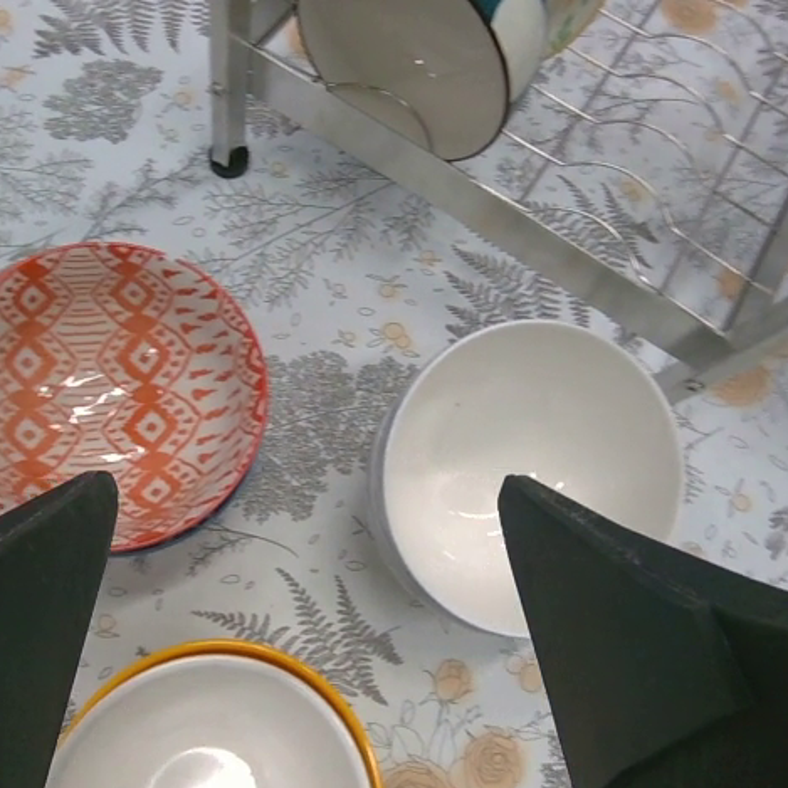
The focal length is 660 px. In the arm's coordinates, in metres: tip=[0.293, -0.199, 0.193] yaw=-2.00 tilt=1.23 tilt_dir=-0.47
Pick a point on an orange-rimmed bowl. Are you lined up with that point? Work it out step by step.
Orange-rimmed bowl: pixel (222, 721)
Going straight down, the gripper lands at: (260, 571)
Offset right in the image ≈ -0.015 m
Offset up in the image ≈ -0.062 m
Image right, in the arm's axes = (cos(yaw), sin(yaw)) = (cos(-2.00), sin(-2.00)) = (-0.416, -0.909)
Image up, in the arm's axes = (-sin(yaw), cos(yaw)) = (0.909, -0.416)
Move = offset right × image right + offset up × image up = -0.015 × (-0.416, -0.909) + (-0.062) × (0.909, -0.416) = (-0.050, 0.039) m
Target = tip + move = (0.293, -0.199) + (-0.050, 0.039) = (0.243, -0.160) m
Length of the move = √((-0.050)² + 0.039²) = 0.063 m
Lined up (within 0.02 m)? 0.063 ≥ 0.02, so no
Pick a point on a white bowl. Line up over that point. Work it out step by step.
White bowl: pixel (548, 402)
Going straight down, the gripper lands at: (260, 571)
Offset right in the image ≈ 0.114 m
Offset up in the image ≈ 0.064 m
Image right, in the arm's axes = (cos(yaw), sin(yaw)) = (cos(-2.00), sin(-2.00)) = (-0.416, -0.909)
Image up, in the arm's axes = (-sin(yaw), cos(yaw)) = (0.909, -0.416)
Move = offset right × image right + offset up × image up = 0.114 × (-0.416, -0.909) + 0.064 × (0.909, -0.416) = (0.011, -0.130) m
Target = tip + move = (0.293, -0.199) + (0.011, -0.130) = (0.304, -0.329) m
Length of the move = √(0.011² + (-0.130)²) = 0.130 m
Lined up before moving (within 0.02 m)? 0.130 ≥ 0.02, so no
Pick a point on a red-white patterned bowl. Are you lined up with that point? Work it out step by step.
Red-white patterned bowl: pixel (99, 357)
Going straight down, the gripper lands at: (260, 571)
Offset right in the image ≈ -0.075 m
Offset up in the image ≈ 0.082 m
Image right, in the arm's axes = (cos(yaw), sin(yaw)) = (cos(-2.00), sin(-2.00)) = (-0.416, -0.909)
Image up, in the arm's axes = (-sin(yaw), cos(yaw)) = (0.909, -0.416)
Move = offset right × image right + offset up × image up = -0.075 × (-0.416, -0.909) + 0.082 × (0.909, -0.416) = (0.106, 0.034) m
Target = tip + move = (0.293, -0.199) + (0.106, 0.034) = (0.399, -0.165) m
Length of the move = √(0.106² + 0.034²) = 0.111 m
Lined up (within 0.02 m)? 0.111 ≥ 0.02, so no
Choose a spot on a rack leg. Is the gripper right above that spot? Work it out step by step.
Rack leg: pixel (222, 26)
Going straight down, the gripper lands at: (260, 571)
Offset right in the image ≈ -0.030 m
Offset up in the image ≈ 0.210 m
Image right, in the arm's axes = (cos(yaw), sin(yaw)) = (cos(-2.00), sin(-2.00)) = (-0.416, -0.909)
Image up, in the arm's axes = (-sin(yaw), cos(yaw)) = (0.909, -0.416)
Move = offset right × image right + offset up × image up = -0.030 × (-0.416, -0.909) + 0.210 × (0.909, -0.416) = (0.203, -0.060) m
Target = tip + move = (0.293, -0.199) + (0.203, -0.060) = (0.496, -0.259) m
Length of the move = √(0.203² + (-0.060)²) = 0.212 m
Lined up (within 0.02 m)? 0.212 ≥ 0.02, so no
